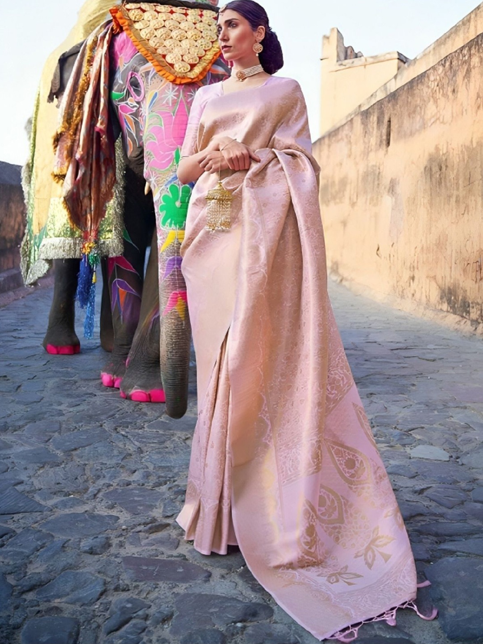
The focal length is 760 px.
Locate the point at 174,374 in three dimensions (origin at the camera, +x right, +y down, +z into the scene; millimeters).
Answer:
(-239, 186, 2705)

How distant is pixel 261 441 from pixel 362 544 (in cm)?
41

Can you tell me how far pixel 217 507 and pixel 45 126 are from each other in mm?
4014

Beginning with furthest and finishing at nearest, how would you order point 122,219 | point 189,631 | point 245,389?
point 122,219
point 245,389
point 189,631

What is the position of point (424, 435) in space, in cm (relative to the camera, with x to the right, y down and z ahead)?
(85, 53, 353)

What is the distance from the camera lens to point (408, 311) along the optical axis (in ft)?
28.1

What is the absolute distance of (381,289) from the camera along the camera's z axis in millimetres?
9930

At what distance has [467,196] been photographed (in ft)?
23.2

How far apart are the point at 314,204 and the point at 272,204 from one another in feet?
0.41

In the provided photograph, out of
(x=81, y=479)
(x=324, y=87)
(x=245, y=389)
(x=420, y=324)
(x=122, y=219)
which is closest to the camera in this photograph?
(x=245, y=389)

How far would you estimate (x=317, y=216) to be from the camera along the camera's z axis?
2242 millimetres

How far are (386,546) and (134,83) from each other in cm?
247

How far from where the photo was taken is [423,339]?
6645 millimetres

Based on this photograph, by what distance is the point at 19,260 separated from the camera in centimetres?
1149

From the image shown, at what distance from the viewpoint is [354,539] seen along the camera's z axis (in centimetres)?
220

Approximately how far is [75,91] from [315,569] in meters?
2.96

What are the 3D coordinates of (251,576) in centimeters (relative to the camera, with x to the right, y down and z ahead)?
(3, 72, 213)

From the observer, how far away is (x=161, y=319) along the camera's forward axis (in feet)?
9.38

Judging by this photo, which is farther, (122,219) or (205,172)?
(122,219)

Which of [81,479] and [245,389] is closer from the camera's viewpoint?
[245,389]

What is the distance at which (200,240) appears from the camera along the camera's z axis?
229cm

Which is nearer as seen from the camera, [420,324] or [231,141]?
[231,141]

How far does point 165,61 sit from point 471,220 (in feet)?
14.5
